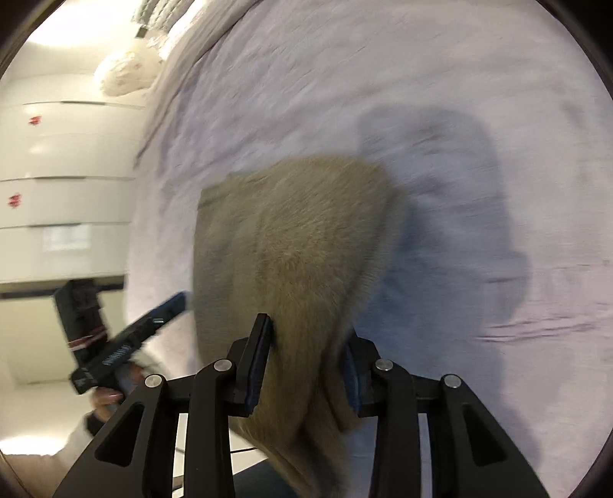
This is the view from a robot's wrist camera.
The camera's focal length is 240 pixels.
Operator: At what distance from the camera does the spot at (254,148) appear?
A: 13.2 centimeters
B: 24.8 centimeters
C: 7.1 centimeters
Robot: B
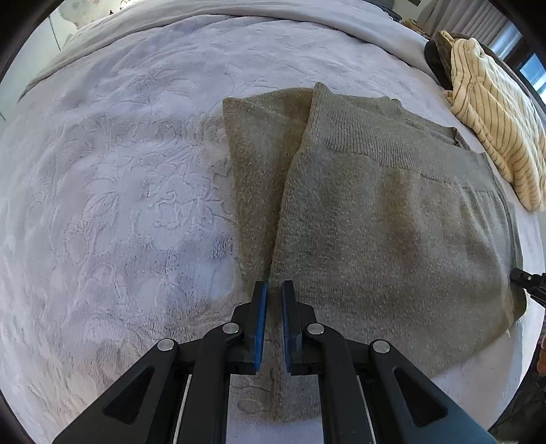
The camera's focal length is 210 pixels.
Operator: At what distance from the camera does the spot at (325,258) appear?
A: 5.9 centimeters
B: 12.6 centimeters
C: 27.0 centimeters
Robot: B
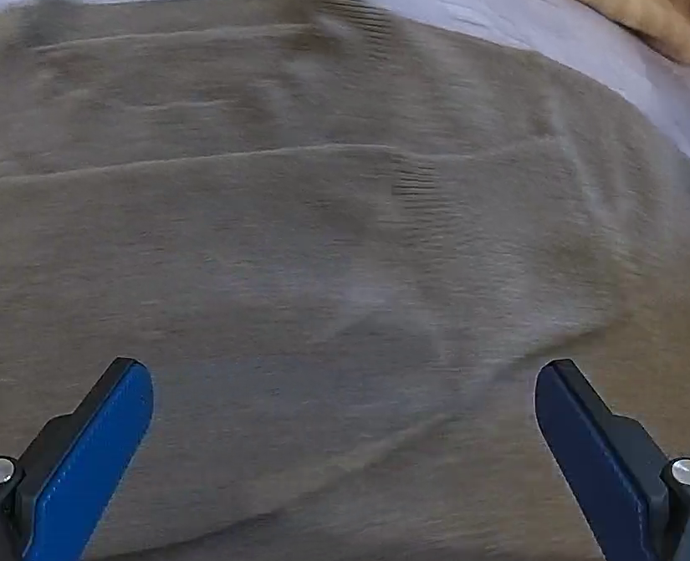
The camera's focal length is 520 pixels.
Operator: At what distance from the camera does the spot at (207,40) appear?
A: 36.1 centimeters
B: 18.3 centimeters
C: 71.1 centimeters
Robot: B
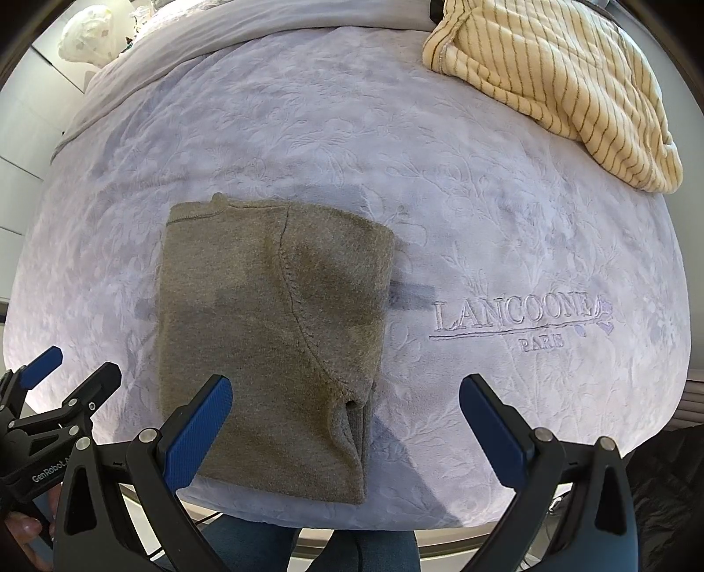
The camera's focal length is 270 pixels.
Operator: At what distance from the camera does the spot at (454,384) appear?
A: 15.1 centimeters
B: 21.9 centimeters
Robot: B
